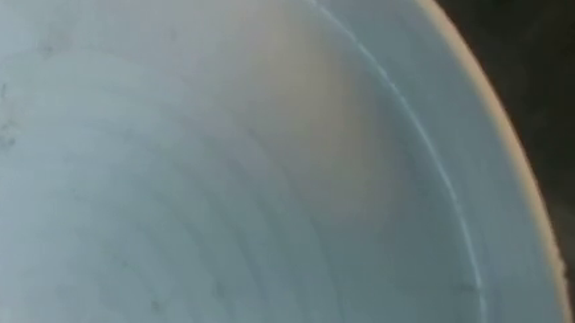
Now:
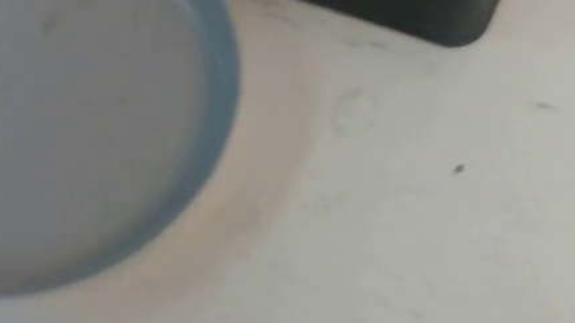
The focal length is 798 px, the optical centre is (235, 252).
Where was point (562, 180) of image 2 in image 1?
out of view
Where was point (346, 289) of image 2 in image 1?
out of view
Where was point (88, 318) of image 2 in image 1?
out of view
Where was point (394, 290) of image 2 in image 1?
out of view
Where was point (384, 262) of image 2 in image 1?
out of view
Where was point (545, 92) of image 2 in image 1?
out of view
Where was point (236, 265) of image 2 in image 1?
out of view
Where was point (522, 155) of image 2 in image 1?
out of view
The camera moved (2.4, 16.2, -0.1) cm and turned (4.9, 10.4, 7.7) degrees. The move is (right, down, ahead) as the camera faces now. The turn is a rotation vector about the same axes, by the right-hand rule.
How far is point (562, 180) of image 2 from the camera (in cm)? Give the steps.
Match in image 1: out of view, so can't triangulate
Depth by eye ~ 35.0 cm
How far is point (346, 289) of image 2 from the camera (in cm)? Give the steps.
Match in image 1: out of view, so can't triangulate
Depth by eye ~ 34.0 cm
